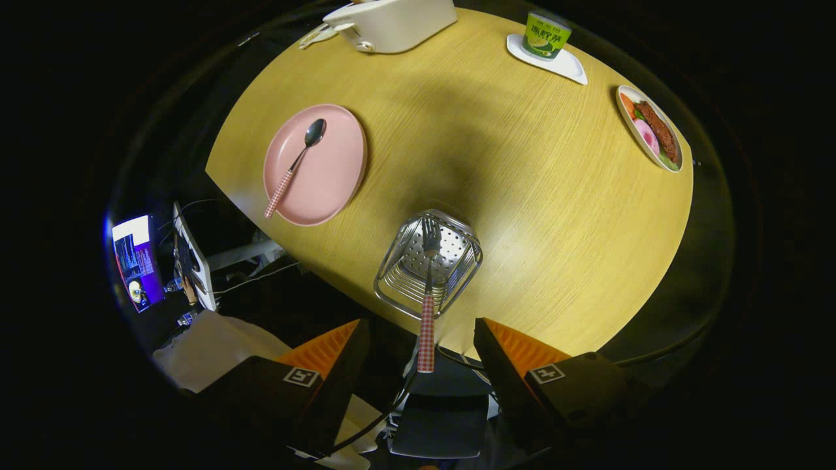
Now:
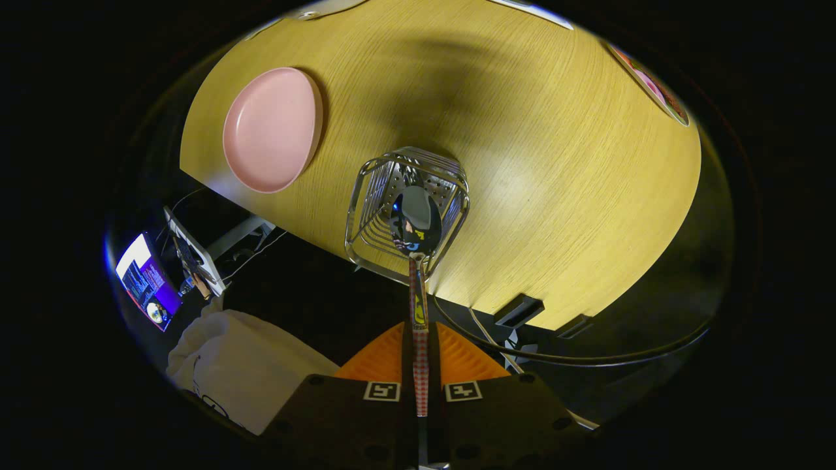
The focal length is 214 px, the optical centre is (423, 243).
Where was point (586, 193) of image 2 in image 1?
[574, 255]
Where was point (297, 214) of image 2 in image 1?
[318, 249]
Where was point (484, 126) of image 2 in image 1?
[496, 198]
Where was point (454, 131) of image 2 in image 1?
[472, 198]
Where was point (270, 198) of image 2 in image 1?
[294, 229]
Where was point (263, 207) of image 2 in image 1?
[284, 236]
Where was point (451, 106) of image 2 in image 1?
[472, 178]
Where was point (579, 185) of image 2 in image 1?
[568, 248]
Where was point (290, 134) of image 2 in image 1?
[331, 175]
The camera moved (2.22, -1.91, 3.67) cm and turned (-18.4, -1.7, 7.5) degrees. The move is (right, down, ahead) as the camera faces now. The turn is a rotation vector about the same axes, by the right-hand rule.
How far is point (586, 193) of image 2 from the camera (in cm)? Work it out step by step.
In image 1: (574, 255)
Lens distortion: too large to triangulate
Depth by eye ≈ 18.8 cm
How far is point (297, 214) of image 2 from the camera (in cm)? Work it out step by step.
In image 1: (318, 249)
Lens distortion: too large to triangulate
Depth by eye ≈ 27.5 cm
